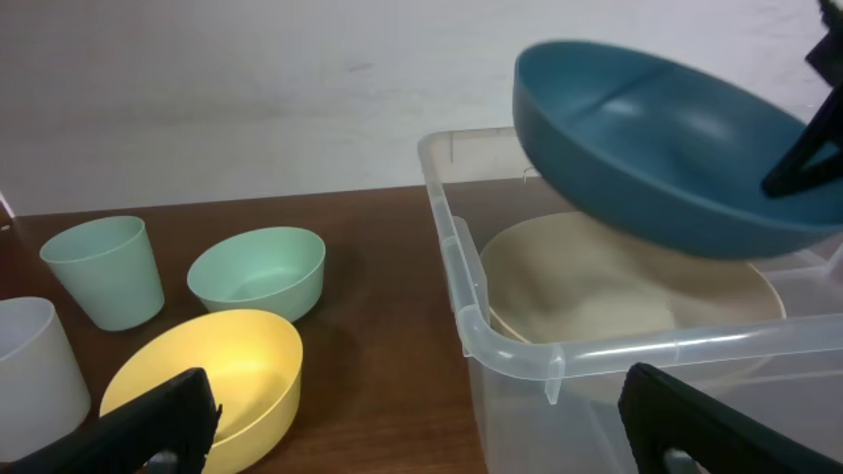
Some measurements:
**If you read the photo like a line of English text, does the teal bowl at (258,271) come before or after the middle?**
before

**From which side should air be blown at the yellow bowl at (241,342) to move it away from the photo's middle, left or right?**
right

